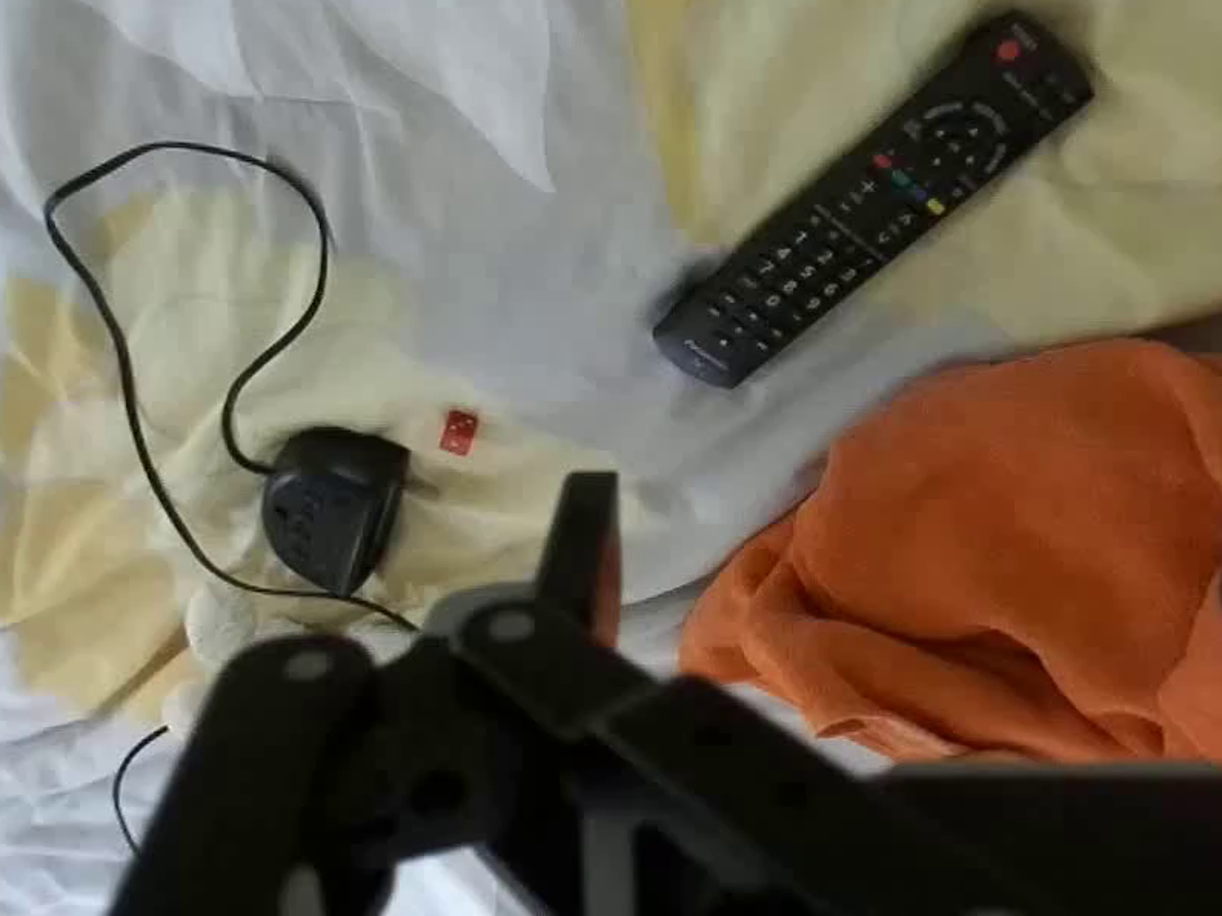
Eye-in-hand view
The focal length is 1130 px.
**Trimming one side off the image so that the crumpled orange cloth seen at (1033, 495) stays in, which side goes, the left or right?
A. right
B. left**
B. left

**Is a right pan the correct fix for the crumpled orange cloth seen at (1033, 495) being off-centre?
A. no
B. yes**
B. yes

